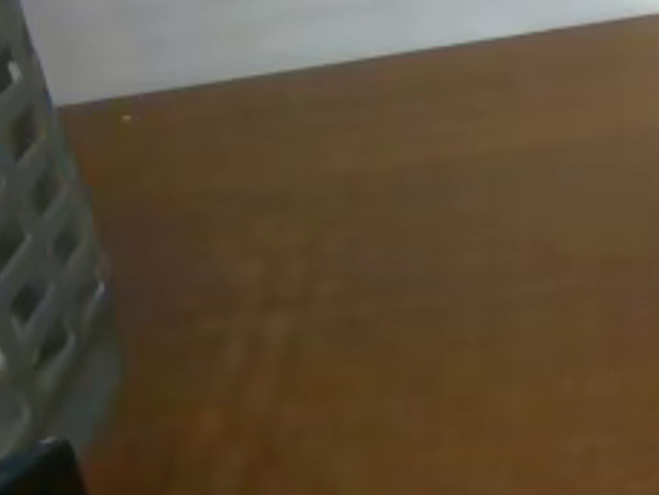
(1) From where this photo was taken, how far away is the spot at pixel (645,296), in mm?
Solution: 368 millimeters from the camera.
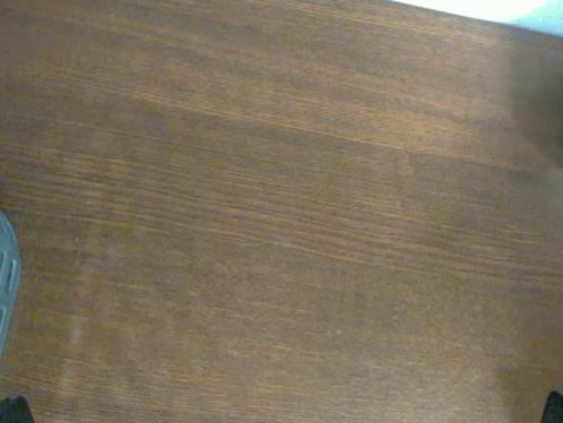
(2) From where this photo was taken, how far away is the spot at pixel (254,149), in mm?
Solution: 430 millimeters from the camera.
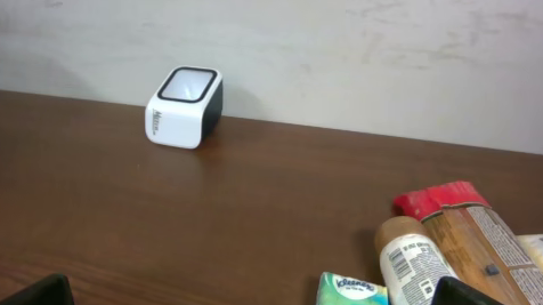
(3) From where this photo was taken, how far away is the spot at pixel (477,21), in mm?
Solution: 527 millimeters from the camera.
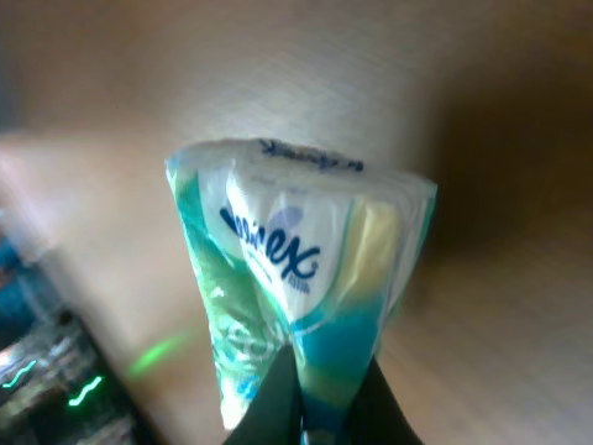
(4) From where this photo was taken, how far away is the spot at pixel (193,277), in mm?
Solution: 227 millimeters from the camera.
